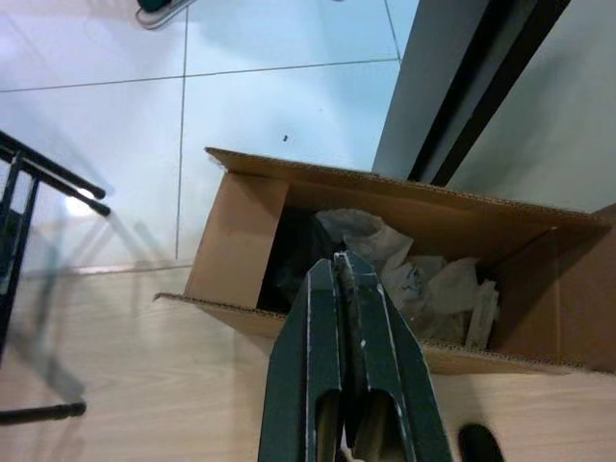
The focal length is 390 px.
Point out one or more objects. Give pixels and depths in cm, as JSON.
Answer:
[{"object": "paper", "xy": [437, 289], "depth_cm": 60.8}]

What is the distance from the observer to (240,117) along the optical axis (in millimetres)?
905

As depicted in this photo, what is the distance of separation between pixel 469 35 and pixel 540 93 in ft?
0.288

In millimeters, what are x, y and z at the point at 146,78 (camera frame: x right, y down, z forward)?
(-395, -370, 945)

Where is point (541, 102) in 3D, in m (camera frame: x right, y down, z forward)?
(0.223, -0.124, 0.374)

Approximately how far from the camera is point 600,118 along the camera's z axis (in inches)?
16.29

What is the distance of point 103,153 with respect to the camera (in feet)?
2.852

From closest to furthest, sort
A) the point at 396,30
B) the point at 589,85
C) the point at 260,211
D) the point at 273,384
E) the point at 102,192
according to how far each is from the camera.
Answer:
the point at 273,384, the point at 589,85, the point at 260,211, the point at 102,192, the point at 396,30

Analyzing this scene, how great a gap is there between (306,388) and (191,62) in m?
1.045

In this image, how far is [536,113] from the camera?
15.35 inches

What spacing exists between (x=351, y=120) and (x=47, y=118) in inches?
27.64

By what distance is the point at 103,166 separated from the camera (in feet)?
2.817

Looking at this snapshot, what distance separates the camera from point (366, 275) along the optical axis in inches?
3.20

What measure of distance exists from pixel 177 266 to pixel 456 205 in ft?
1.832

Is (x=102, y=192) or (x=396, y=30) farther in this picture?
(x=396, y=30)

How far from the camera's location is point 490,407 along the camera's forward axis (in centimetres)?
69.8

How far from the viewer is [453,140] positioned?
422 mm

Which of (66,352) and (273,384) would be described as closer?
(273,384)
